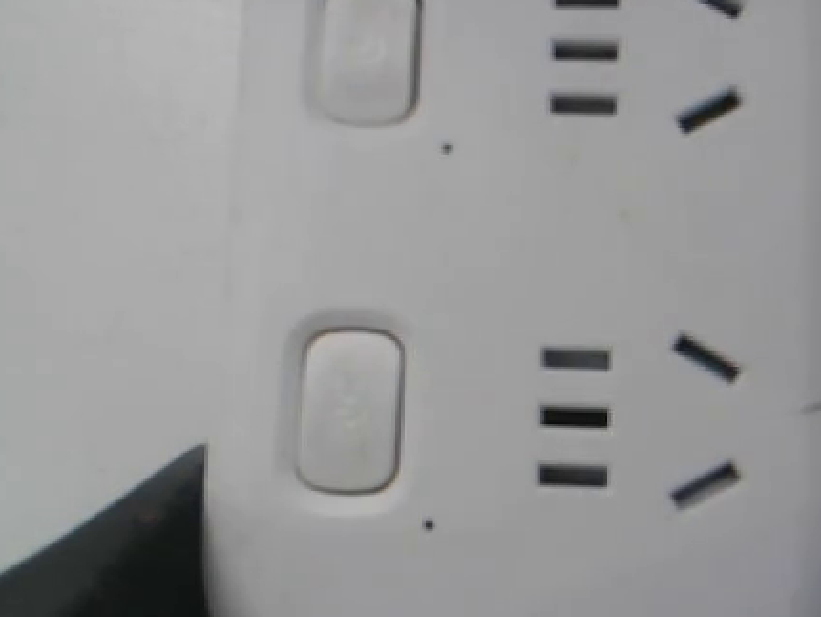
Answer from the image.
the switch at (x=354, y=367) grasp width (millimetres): 10
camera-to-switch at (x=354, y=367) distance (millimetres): 99
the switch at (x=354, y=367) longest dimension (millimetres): 17
